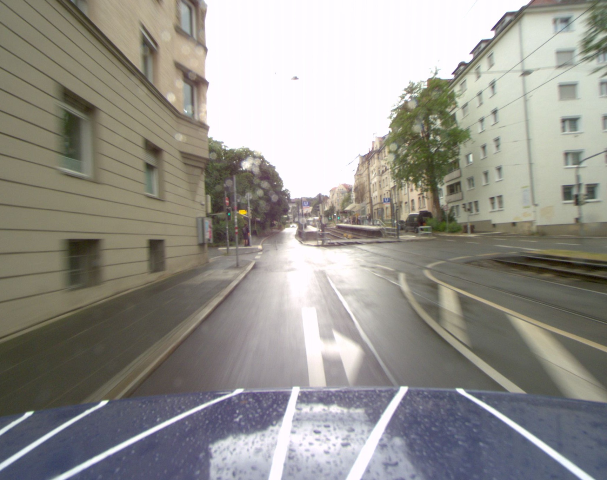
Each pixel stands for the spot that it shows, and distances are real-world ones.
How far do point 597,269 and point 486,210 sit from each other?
26742 mm

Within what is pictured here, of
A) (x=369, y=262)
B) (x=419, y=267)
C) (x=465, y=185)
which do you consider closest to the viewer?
(x=419, y=267)

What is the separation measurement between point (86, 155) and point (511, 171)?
32.6 metres

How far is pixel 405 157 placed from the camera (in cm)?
3324

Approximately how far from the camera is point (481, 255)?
521 inches

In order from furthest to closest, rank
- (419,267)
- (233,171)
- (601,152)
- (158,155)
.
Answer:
(233,171) → (601,152) → (419,267) → (158,155)

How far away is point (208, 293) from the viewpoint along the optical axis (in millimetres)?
7589

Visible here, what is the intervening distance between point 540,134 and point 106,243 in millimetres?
31007

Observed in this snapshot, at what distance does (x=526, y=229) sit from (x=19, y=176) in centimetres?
3266

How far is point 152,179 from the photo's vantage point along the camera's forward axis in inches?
372

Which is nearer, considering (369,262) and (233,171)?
(369,262)

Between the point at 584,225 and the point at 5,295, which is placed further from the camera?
the point at 584,225

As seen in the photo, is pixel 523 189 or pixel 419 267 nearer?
pixel 419 267

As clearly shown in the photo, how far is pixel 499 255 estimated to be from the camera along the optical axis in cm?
1298

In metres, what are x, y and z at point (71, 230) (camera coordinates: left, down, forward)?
(4.18, -0.17, 5.64)

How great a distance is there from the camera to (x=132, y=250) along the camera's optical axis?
300 inches

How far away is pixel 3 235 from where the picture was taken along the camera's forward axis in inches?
171

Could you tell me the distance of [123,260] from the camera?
7.20 m

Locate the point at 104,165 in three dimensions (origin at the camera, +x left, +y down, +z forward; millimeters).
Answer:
(4271, -1586, 6687)

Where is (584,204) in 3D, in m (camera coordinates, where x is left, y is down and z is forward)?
(-22.13, -2.80, 25.66)

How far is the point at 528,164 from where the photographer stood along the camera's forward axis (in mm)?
26671

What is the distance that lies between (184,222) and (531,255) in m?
13.1

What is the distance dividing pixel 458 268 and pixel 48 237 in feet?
34.5
